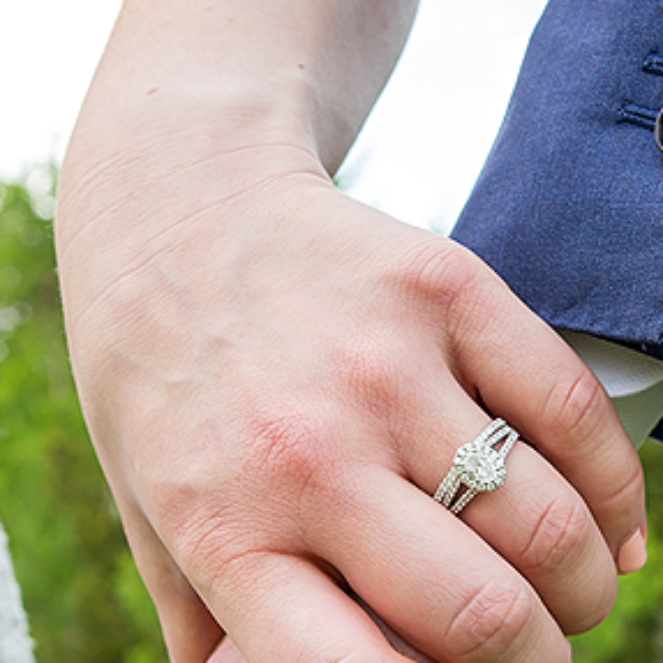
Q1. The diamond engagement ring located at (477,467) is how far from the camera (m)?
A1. Approx. 0.294 metres

